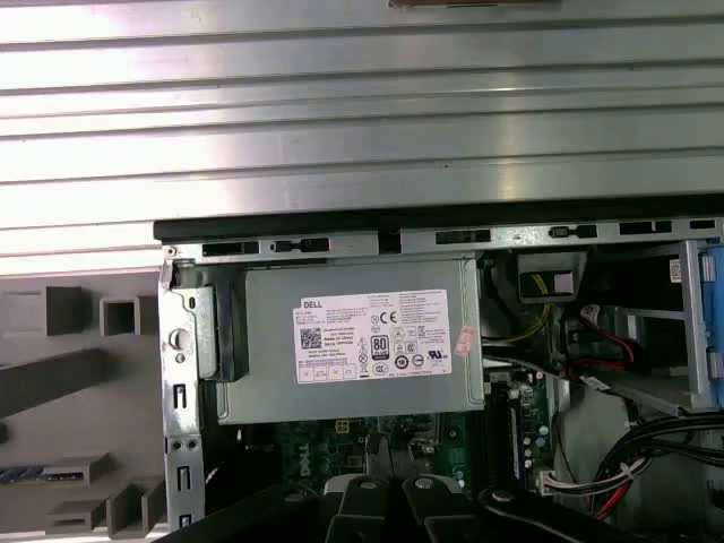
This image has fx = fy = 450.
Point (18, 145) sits 15 in from the camera.
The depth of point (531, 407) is 14 in.
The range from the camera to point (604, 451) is 15 in.
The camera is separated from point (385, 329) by 9 in.
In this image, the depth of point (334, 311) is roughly 9 in.
